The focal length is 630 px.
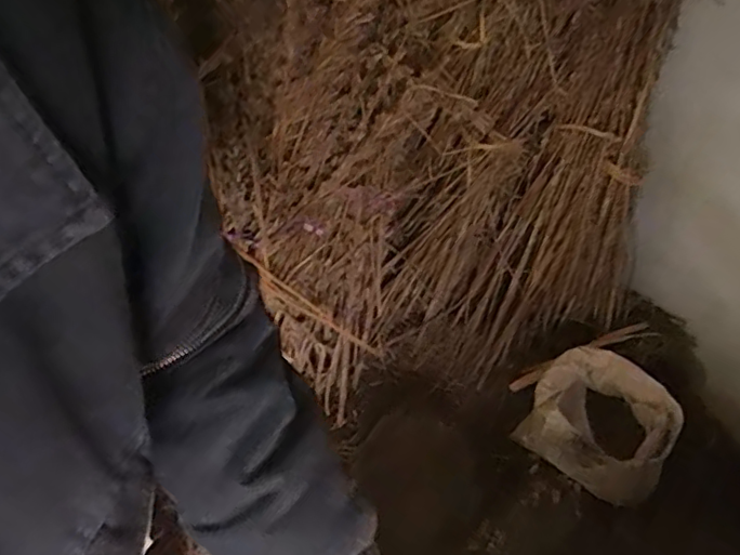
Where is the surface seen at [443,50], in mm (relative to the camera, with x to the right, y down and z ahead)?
(162, -501, 1367)

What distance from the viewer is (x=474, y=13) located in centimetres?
132.6

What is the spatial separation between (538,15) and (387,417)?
97.2 centimetres

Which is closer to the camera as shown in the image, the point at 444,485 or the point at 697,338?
the point at 444,485

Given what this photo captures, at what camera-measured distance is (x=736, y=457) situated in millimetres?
1495

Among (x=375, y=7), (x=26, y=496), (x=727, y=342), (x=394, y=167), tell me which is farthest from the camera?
(x=727, y=342)

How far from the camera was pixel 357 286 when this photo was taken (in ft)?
4.844

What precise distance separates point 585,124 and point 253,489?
1273 millimetres

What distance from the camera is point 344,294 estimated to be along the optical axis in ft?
4.823

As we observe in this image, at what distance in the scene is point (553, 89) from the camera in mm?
1422

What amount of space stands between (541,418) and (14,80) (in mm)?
1352

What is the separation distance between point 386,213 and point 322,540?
3.616 ft

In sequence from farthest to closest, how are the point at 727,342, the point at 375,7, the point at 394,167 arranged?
the point at 727,342
the point at 394,167
the point at 375,7

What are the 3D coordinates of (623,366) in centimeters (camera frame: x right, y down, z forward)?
(56.2, 19.6, 137.5)

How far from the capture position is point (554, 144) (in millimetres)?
1459

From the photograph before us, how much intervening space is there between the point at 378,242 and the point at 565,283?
511 millimetres

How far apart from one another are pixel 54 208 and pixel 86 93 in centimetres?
3.9

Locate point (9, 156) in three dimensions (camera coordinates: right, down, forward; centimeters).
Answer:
(-10.2, -3.5, 18.4)

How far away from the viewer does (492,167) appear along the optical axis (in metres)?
1.510

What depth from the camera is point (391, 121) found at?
1283 millimetres

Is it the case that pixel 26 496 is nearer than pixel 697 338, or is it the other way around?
pixel 26 496

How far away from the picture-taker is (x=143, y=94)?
0.231m

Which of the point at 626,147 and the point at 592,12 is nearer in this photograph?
the point at 592,12
